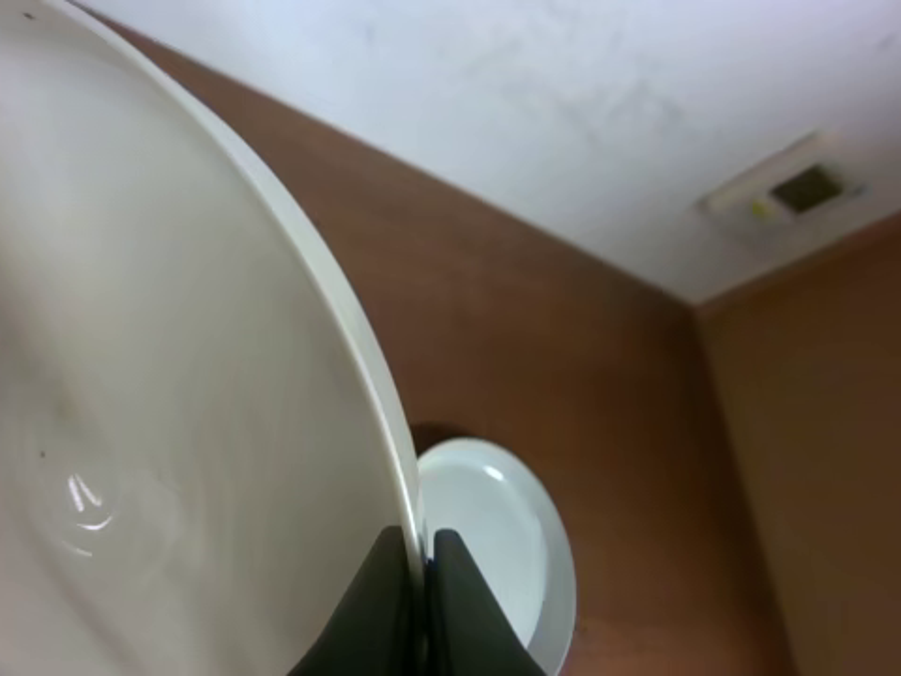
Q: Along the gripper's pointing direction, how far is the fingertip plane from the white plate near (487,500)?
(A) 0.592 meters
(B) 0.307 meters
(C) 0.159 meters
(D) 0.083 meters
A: B
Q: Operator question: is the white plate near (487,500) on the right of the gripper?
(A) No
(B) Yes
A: B
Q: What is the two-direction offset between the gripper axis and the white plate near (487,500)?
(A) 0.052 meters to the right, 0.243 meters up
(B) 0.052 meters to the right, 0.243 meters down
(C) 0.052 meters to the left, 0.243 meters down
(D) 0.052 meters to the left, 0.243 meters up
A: B
